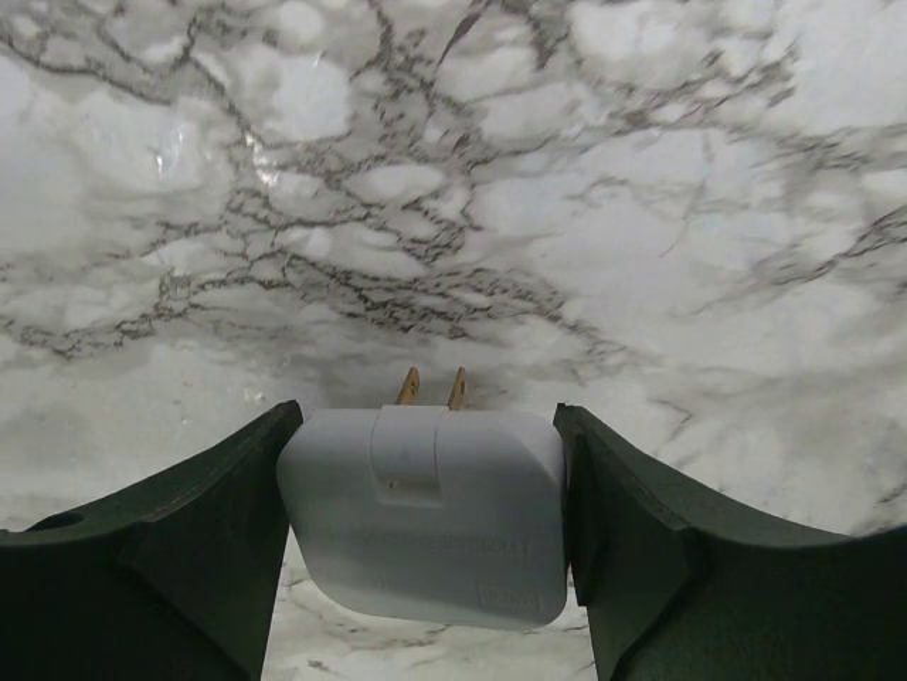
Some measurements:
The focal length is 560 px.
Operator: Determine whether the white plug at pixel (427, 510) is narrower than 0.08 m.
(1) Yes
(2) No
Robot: 1
